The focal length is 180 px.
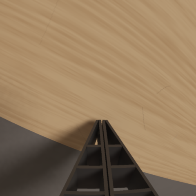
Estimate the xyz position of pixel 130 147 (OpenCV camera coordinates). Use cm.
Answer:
(2.5, 3.8, 13.0)

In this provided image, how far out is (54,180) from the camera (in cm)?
15.6

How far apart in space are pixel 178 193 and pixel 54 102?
0.229 m

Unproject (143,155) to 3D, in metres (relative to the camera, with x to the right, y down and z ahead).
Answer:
(0.038, 0.048, 0.139)

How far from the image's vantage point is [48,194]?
0.580ft

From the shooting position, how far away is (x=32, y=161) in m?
0.135

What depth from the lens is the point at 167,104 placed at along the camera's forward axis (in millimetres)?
107

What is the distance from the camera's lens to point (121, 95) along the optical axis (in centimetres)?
10.0

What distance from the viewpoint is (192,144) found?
0.137 meters

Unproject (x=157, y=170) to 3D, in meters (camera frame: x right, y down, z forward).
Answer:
(0.060, 0.072, 0.158)

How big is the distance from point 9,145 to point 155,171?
13.7 cm

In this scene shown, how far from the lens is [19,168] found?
0.464 ft

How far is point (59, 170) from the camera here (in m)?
0.144

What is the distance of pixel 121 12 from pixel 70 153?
105 mm

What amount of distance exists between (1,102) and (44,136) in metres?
0.038

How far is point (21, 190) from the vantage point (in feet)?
0.565
